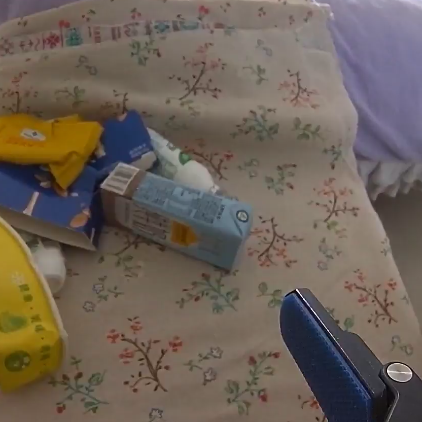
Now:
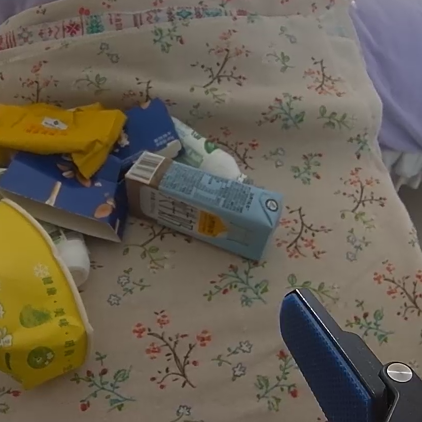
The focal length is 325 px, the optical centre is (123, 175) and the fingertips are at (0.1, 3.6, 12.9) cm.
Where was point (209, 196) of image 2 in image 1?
[181, 207]
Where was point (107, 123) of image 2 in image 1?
[84, 135]
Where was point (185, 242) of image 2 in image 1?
[159, 251]
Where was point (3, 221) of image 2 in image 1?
out of view
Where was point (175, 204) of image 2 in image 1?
[148, 214]
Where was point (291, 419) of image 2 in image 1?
out of view
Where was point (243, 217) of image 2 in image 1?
[214, 227]
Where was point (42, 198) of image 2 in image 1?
[20, 207]
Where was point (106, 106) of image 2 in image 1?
[83, 117]
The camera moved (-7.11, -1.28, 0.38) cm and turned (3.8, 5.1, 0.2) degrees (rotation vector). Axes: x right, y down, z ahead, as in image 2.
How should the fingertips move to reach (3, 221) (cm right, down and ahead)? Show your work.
In image 1: out of view, so can't triangulate
Estimated depth ≈ 24.1 cm
Right of the camera ≈ -9.3 cm
Down from the camera ≈ 3.6 cm
From the fingertips = (right, down, depth) − fingertips = (-9.3, 3.6, 24.1) − (0.1, 3.6, 12.9) = (-9.4, 0.0, 11.2) cm
Between the fingers? no
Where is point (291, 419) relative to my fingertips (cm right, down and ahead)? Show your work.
In image 1: out of view, so can't triangulate
Estimated depth ≈ 16.3 cm
Right of the camera ≈ 12.3 cm
Down from the camera ≈ 17.8 cm
From the fingertips = (right, down, depth) − fingertips = (12.3, 17.8, 16.3) − (0.1, 3.6, 12.9) = (12.2, 14.2, 3.4) cm
Between the fingers? no
